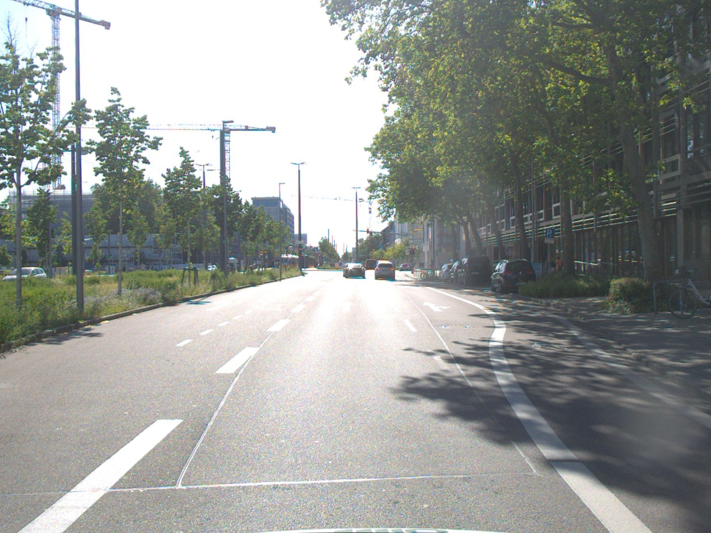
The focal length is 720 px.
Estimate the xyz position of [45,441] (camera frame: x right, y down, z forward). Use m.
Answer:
(-2.66, 1.43, 6.16)

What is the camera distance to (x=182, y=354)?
39.0ft

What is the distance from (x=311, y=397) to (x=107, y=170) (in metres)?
16.5

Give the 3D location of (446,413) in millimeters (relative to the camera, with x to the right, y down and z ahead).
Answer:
(919, 1421, 7280)

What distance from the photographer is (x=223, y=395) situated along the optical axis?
824 cm

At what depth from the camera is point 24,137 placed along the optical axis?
14.8 m

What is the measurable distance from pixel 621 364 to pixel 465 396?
12.4 ft

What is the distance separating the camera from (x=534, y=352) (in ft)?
40.3

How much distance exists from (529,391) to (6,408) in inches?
229

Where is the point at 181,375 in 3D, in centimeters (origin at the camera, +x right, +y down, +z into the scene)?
(-234, 141, 965)

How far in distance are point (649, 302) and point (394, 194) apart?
177 feet

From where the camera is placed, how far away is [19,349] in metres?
12.4

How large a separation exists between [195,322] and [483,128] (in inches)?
486

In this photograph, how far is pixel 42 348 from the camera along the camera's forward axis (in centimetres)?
1261

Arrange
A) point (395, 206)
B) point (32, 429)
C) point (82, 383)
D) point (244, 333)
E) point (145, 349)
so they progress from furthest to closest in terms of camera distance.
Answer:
point (395, 206) > point (244, 333) > point (145, 349) > point (82, 383) > point (32, 429)

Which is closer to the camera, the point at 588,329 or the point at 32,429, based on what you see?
the point at 32,429

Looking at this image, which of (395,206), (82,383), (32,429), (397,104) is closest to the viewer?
(32,429)

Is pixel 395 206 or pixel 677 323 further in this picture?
pixel 395 206

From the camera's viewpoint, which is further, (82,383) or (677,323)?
(677,323)

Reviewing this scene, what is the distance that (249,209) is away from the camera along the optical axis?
175 ft

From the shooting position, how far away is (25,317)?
13769 mm

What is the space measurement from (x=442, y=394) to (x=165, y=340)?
23.3 feet

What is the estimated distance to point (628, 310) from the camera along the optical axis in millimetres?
20351
